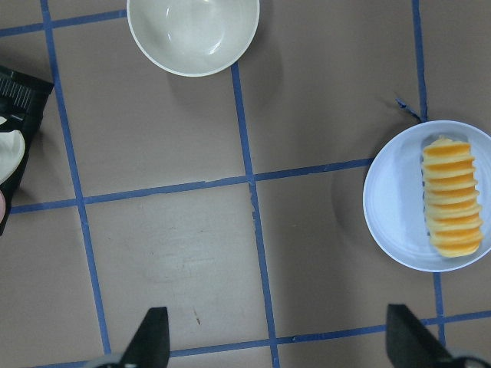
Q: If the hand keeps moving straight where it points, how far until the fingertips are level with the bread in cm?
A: roughly 28.7 centimetres
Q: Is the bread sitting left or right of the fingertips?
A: right
